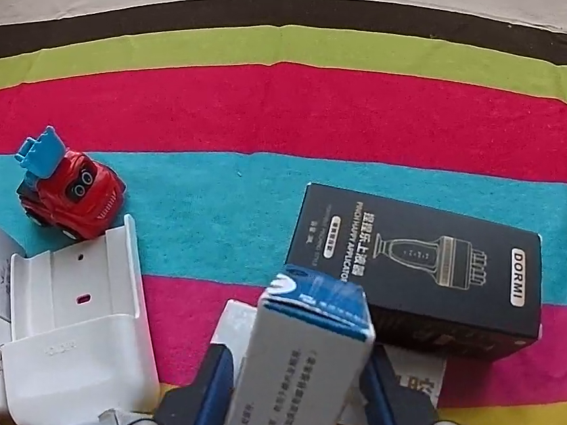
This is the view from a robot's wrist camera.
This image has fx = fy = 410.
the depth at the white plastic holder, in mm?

129 mm

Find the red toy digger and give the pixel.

(71, 196)

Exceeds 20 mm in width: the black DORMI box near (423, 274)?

yes

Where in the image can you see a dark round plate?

not in the image

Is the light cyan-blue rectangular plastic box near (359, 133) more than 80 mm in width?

no light cyan-blue rectangular plastic box visible

